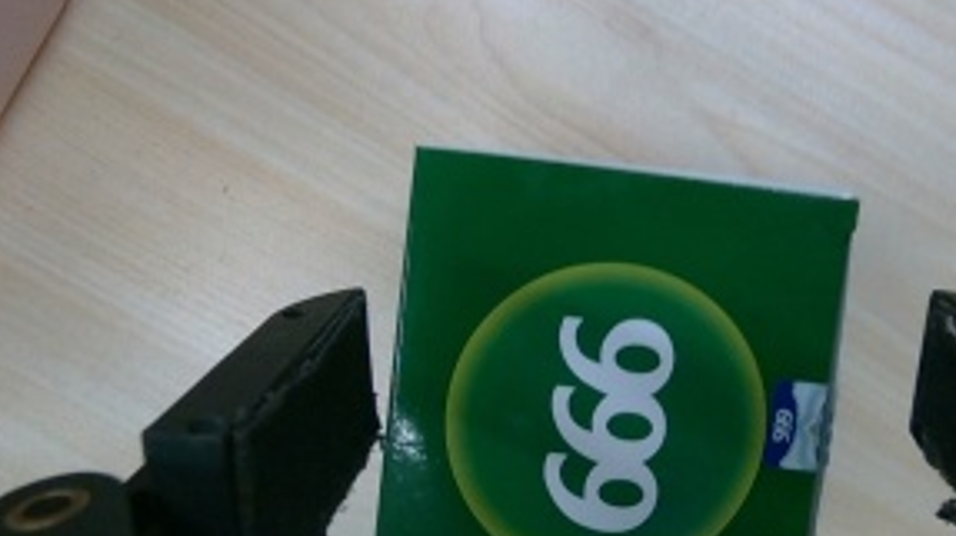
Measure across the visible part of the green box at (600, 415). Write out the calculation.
Real size ≈ 7.3 cm
Edges: (393, 393), (827, 441)
Apparent size = sqrt((827 - 393)^2 + (441 - 393)^2) = 437 px
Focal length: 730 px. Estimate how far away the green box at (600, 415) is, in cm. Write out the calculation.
Distance = focal length * real size / apparent size = 730 * 7.3 / 437 = 12.2 cm
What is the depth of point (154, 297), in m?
0.190
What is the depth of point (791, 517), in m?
0.122
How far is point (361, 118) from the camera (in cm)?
19.1
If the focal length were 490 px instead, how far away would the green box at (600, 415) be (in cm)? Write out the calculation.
Distance = focal length * real size / apparent size = 490 * 7.3 / 437 = 8.2 cm
